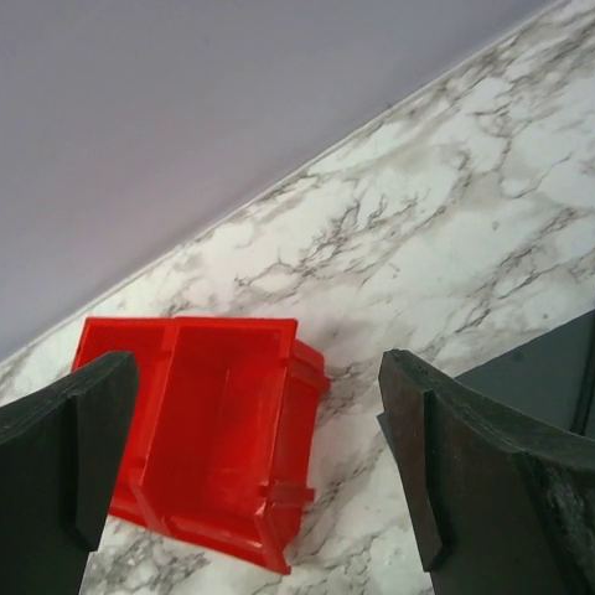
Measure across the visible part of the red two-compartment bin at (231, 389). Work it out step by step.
Real size ~ 18.0 cm
Edge pixels: (178, 538), (209, 318)
Size in the image = sqrt((209 - 178)**2 + (538 - 318)**2) = 222 px
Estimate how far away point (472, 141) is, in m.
0.43
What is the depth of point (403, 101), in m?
0.48
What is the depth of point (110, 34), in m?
0.37
